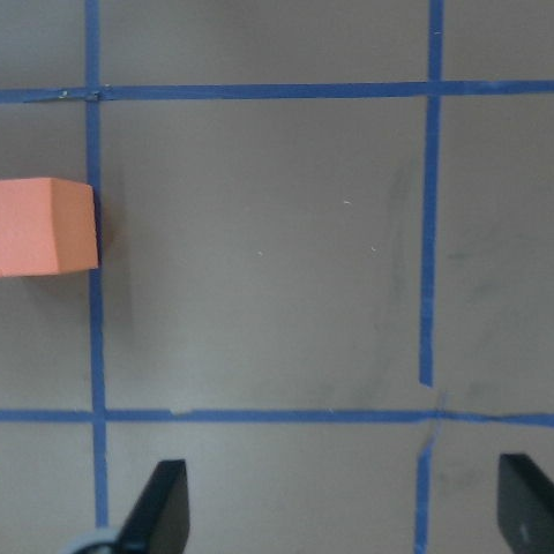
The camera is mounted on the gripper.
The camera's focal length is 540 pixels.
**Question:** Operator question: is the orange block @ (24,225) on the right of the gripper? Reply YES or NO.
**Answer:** NO

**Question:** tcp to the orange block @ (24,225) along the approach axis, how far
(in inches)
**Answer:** Looks like 7.0 in.

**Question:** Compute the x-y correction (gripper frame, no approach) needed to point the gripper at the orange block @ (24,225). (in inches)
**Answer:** It's 7.3 in left and 2.9 in up in the gripper's frame.

